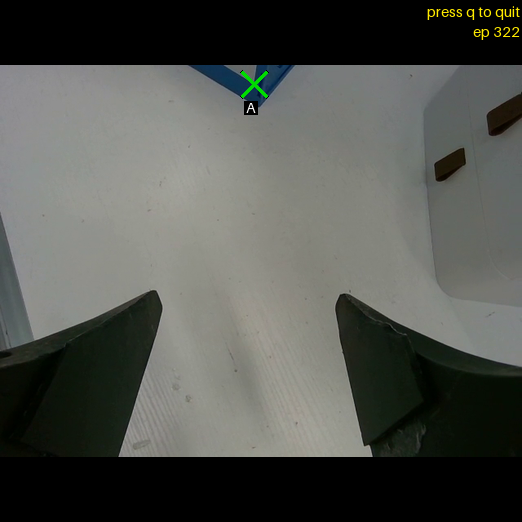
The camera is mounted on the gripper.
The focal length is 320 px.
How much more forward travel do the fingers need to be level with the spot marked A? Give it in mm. About 312 mm.
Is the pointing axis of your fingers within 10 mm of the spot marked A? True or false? False.
